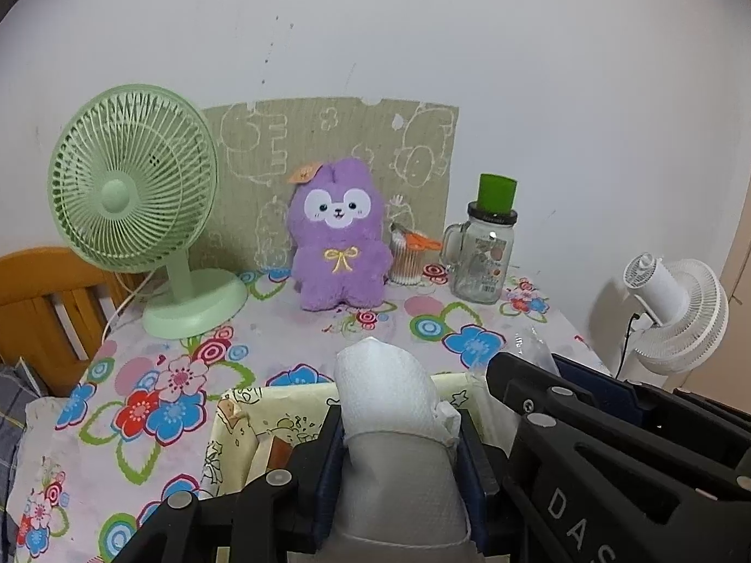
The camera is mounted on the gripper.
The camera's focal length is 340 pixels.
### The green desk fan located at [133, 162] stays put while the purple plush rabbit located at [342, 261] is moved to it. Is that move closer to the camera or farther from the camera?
closer

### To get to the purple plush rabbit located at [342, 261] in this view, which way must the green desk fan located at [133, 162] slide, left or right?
right

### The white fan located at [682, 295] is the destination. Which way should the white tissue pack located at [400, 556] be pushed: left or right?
right

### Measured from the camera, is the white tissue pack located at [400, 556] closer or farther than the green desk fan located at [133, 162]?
closer

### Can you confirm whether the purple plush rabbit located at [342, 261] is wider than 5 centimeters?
Yes

